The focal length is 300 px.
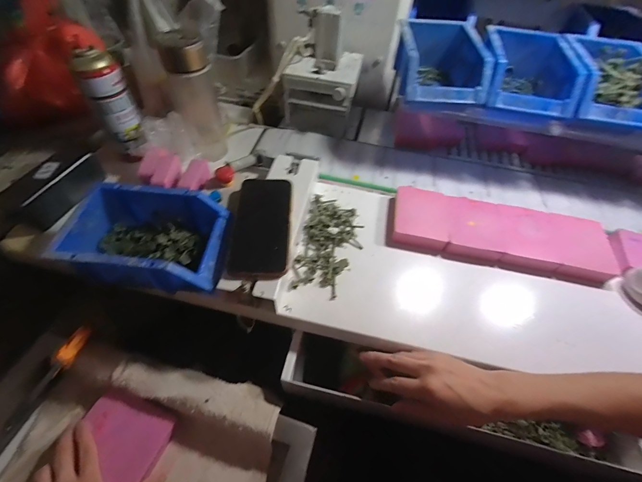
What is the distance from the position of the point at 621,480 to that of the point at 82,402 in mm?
695

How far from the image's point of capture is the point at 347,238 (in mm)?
453

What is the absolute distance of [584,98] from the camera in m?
0.428

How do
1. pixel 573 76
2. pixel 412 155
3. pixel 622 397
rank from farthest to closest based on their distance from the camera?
pixel 412 155
pixel 573 76
pixel 622 397

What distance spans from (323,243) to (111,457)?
14.44 inches

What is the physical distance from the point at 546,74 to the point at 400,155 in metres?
0.249

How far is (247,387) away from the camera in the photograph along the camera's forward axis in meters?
0.406

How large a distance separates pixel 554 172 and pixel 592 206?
0.098m

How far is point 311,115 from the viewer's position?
640mm

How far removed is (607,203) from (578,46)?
25.0 centimetres

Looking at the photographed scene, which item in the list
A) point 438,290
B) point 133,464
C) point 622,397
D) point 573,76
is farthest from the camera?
point 438,290

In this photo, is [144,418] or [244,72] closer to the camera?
[144,418]

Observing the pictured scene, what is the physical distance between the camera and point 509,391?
0.306m

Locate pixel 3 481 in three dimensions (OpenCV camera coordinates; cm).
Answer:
(-37.0, 28.0, 35.0)

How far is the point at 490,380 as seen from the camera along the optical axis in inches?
12.40

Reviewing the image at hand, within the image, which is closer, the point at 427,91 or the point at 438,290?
the point at 427,91

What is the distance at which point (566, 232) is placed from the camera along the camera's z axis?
44.8 cm

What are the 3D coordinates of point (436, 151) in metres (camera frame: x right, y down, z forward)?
(0.227, -0.175, 0.590)

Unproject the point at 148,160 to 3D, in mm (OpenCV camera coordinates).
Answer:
(-276, -128, 479)

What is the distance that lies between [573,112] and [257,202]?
1.527ft

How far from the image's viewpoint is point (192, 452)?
0.384m

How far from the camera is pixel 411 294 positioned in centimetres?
91.3

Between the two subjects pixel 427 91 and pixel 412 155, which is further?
pixel 412 155
